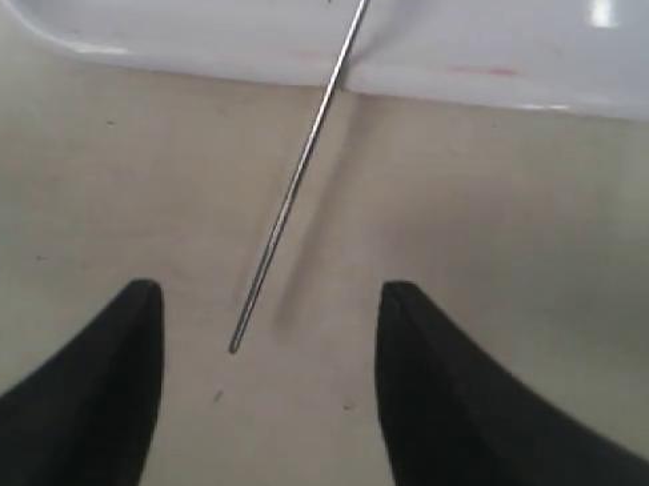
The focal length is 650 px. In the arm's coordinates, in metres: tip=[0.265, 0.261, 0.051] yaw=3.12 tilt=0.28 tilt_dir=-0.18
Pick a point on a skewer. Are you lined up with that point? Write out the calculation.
Skewer: at (301, 168)
Spot straight below the gripper: (333, 202)
Error right in the picture ~ -0.009 m
Error up in the picture ~ 0.009 m
Picture right, in the arm's axes = (cos(yaw), sin(yaw)) = (cos(3.12), sin(3.12)) = (-1.000, 0.022)
Picture up, in the arm's axes = (-sin(yaw), cos(yaw)) = (-0.022, -1.000)
Move = error right * picture right + error up * picture up = -0.009 * (-1.000, 0.022) + 0.009 * (-0.022, -1.000) = (0.009, -0.009) m
Goal = tip + move = (0.265, 0.261) + (0.009, -0.009) = (0.274, 0.252) m
Distance to move = sqrt(0.009**2 + (-0.009)**2) = 0.013 m
Lined up (within 0.02 m)? 0.013 < 0.02, so yes
